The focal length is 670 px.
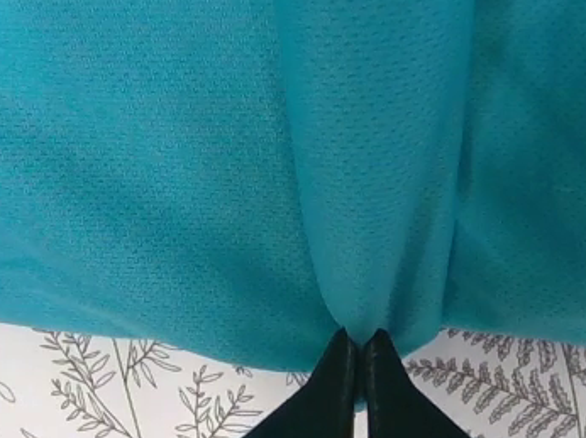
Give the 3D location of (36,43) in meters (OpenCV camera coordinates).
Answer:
(-0.052, -0.036, 0.144)

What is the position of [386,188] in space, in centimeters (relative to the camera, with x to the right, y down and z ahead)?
(1.8, -0.6, 12.5)

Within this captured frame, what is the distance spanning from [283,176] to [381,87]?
34 millimetres

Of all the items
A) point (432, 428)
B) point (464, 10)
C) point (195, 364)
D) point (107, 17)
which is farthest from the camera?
point (195, 364)

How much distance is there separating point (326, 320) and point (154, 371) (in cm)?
6.2

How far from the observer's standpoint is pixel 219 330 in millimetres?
154

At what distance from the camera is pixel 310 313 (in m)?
0.150

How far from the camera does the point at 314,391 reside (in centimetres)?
10.4

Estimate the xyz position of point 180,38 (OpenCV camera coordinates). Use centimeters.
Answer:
(-2.2, -3.6, 13.7)

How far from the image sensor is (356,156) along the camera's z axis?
12.2 centimetres

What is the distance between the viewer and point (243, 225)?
0.147 metres

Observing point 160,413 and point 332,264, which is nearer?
point 332,264

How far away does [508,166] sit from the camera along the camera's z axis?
0.132 meters

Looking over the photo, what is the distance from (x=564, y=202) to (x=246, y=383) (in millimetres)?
97

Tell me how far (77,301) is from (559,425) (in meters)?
0.122

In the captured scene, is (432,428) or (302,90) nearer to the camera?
(432,428)

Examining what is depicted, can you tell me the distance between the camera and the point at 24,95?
0.148 m

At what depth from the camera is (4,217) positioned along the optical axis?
0.519 ft

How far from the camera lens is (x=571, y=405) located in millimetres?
153

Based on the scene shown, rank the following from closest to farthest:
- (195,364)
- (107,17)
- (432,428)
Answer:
1. (432,428)
2. (107,17)
3. (195,364)

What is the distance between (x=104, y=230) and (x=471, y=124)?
82 mm

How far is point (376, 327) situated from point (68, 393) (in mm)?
108
